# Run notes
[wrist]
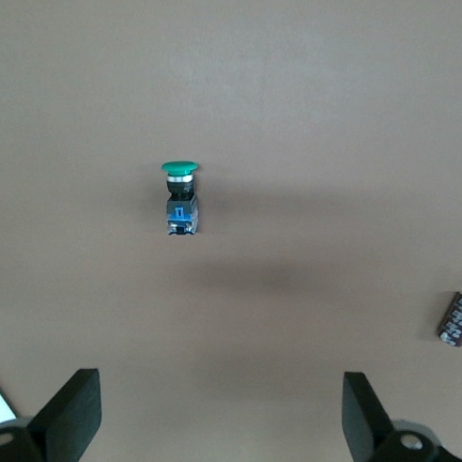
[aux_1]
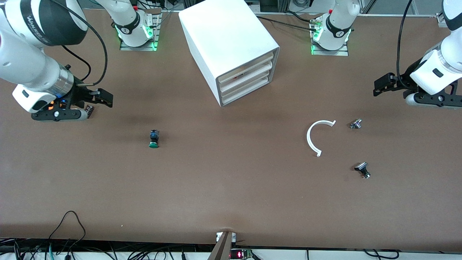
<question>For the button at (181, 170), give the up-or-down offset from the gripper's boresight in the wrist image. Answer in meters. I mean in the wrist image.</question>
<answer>0.092 metres up in the tool frame.</answer>
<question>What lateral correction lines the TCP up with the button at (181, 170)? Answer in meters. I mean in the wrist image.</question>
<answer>My estimate is 0.063 metres to the left.</answer>
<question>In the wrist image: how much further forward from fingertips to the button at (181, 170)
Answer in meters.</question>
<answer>About 0.290 metres, forward only.</answer>
